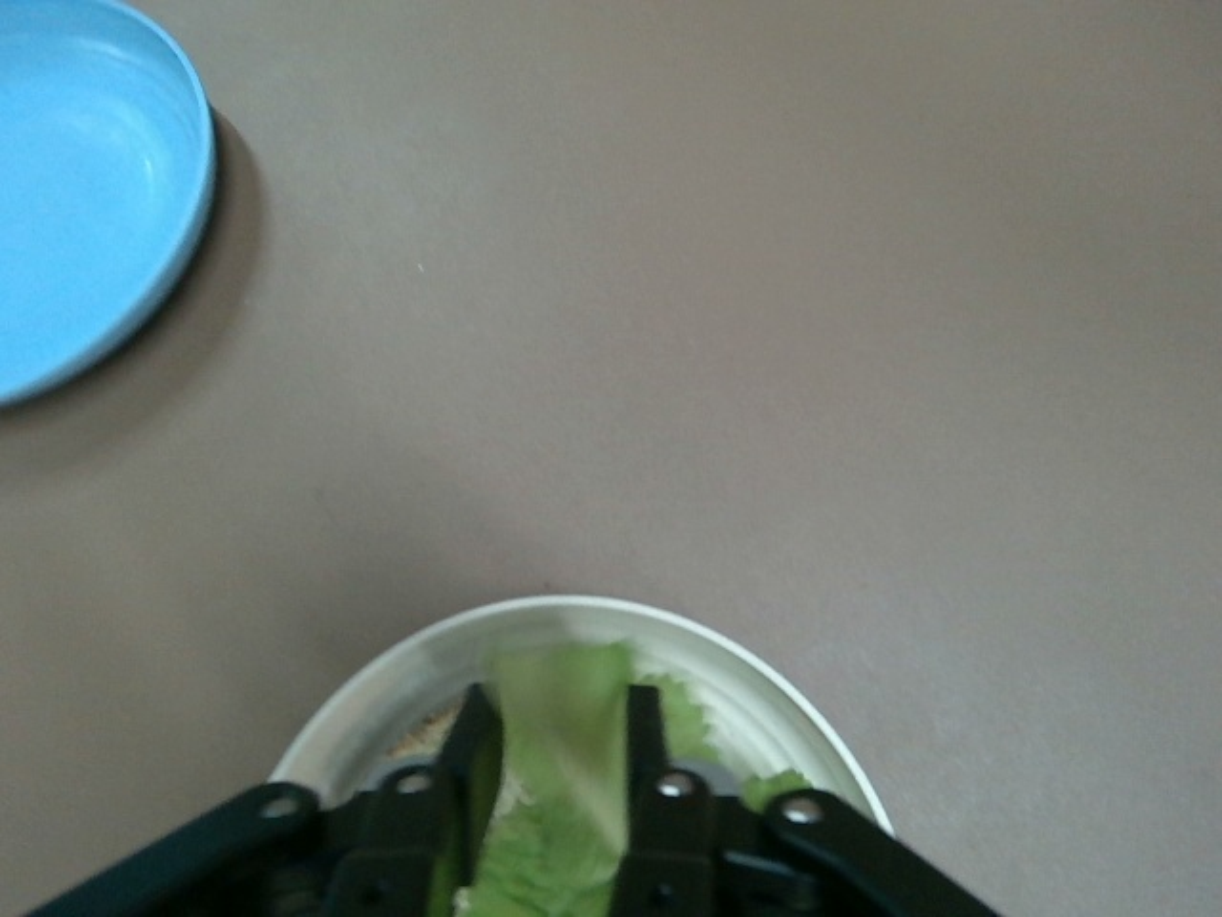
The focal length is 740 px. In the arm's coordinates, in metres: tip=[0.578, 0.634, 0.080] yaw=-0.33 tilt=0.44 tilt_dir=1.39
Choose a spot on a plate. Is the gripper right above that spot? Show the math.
Plate: pixel (107, 148)
Going straight down, the gripper lands at: (586, 725)
Error right in the picture ~ -0.214 m
Error up in the picture ~ 0.241 m
Picture right, in the arm's axes = (cos(yaw), sin(yaw)) = (cos(-0.33), sin(-0.33)) = (0.946, -0.324)
Picture up, in the arm's axes = (-sin(yaw), cos(yaw)) = (0.324, 0.946)
Move = error right * picture right + error up * picture up = -0.214 * (0.946, -0.324) + 0.241 * (0.324, 0.946) = (-0.124, 0.297) m
New position = tip + move = (0.578, 0.634) + (-0.124, 0.297) = (0.454, 0.931) m
Length of the move = sqrt((-0.124)**2 + 0.297**2) = 0.322 m
Lined up (within 0.02 m)? 0.322 >= 0.02, so no
